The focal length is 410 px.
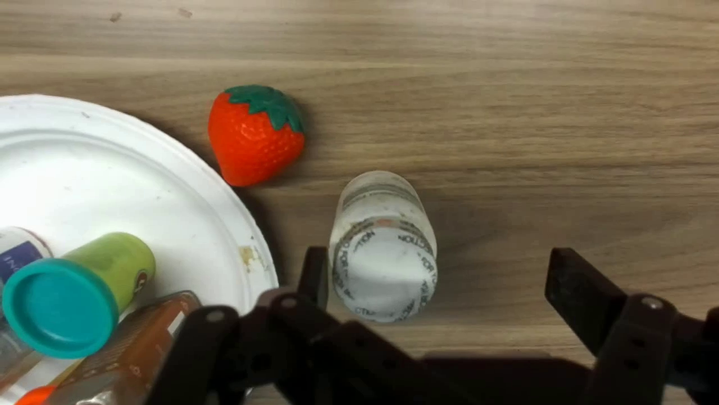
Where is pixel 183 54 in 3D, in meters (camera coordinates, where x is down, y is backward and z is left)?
(-0.077, -0.211, 0.091)

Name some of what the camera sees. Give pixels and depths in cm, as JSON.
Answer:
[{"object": "toy strawberry", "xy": [255, 134], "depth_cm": 18.0}, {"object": "table", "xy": [561, 129], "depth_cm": 22.1}, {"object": "white plate", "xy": [168, 174], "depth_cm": 21.4}, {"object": "teal-lidded green tub", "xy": [84, 293], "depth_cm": 19.1}, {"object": "sealed white pill bottle", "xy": [384, 247], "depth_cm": 15.1}]

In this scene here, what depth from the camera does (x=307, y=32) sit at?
207 mm

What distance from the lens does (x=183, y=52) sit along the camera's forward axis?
0.690 ft

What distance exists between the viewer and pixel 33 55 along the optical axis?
211 millimetres

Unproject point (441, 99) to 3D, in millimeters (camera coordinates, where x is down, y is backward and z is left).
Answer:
(-55, -217, -42)

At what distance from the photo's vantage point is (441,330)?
259mm

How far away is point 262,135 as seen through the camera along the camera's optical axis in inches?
7.10

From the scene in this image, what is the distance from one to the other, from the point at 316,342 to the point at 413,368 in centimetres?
2.3

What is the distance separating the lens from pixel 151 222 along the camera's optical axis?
0.23m

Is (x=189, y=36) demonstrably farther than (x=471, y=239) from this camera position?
No

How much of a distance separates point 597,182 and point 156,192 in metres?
0.24

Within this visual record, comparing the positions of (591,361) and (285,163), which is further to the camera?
(591,361)

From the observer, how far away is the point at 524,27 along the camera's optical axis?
205mm

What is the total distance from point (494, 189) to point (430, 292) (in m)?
0.10

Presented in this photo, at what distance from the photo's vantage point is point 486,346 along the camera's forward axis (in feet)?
0.86

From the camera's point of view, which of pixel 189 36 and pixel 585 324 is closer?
pixel 585 324

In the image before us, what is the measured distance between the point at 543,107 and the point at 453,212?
0.07 meters
